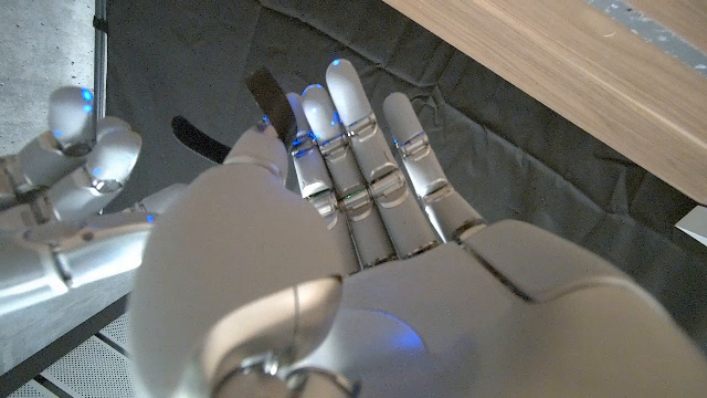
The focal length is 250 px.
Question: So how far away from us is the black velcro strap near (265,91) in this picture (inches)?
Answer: 4.2

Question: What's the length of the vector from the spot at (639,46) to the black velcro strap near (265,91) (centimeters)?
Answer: 30.1

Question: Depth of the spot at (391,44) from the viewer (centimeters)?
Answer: 48.3

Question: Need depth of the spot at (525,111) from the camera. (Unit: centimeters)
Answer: 46.2

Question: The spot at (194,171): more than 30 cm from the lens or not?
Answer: yes

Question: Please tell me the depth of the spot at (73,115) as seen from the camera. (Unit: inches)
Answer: 5.2

